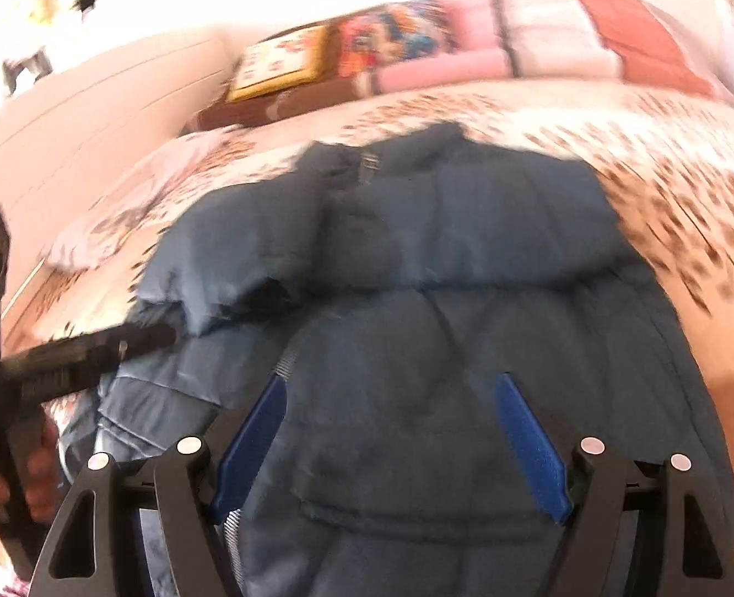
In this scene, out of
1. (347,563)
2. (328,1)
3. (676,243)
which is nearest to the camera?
(347,563)

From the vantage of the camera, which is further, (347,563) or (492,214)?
(492,214)

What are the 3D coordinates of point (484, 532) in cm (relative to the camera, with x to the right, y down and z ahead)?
(5.1, 10.7, 12.1)

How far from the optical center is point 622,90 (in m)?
0.533

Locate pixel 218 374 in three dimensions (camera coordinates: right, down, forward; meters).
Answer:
(-0.107, 0.055, 0.224)

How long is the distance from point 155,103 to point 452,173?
1.318 m

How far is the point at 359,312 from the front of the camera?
0.820 ft

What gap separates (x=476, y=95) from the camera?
0.626 meters

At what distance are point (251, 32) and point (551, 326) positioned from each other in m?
1.846

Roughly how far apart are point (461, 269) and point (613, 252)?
11.6 cm

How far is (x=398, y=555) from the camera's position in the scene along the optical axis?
0.129 metres

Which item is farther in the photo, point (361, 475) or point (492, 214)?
point (492, 214)

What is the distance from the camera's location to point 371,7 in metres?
1.009

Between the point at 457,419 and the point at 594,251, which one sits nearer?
the point at 457,419

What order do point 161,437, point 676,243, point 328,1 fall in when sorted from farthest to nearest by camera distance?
point 328,1 > point 676,243 > point 161,437

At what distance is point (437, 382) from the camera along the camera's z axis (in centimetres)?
18.7

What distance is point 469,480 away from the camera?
0.137m

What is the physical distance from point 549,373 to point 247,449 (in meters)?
0.161

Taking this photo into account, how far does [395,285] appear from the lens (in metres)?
0.254

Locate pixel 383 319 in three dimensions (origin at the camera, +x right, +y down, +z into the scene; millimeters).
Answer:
(11, 14, 233)

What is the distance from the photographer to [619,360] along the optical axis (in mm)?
157

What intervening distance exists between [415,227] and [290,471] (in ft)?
0.664

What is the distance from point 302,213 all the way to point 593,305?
242 millimetres
